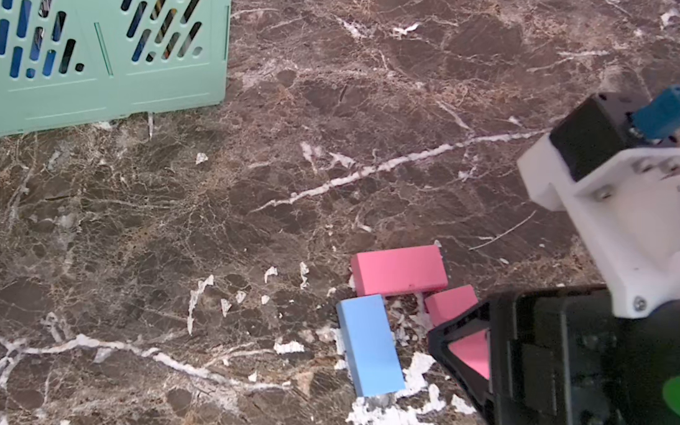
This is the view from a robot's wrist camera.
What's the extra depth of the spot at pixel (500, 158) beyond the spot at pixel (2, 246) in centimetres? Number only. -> 14.6
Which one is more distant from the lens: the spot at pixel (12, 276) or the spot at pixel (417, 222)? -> spot at pixel (417, 222)
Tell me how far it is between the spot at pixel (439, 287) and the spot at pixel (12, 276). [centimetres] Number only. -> 30.0
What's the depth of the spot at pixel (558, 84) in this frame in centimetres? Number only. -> 43.9
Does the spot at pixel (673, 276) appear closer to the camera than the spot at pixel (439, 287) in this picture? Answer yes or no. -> Yes
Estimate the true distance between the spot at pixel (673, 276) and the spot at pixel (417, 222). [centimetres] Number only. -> 16.2
